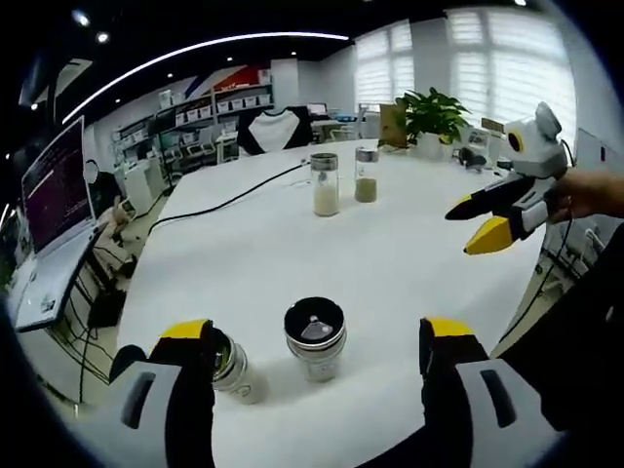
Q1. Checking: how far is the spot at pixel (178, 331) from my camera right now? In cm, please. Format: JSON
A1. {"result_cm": 7.9}

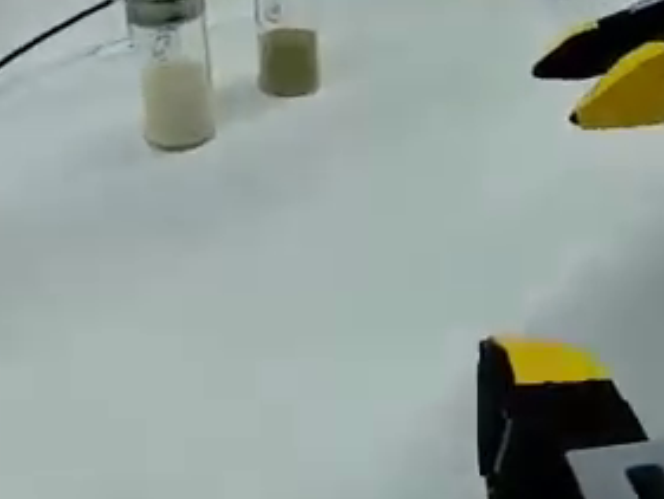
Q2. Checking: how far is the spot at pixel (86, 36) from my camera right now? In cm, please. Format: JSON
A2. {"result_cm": 49.1}

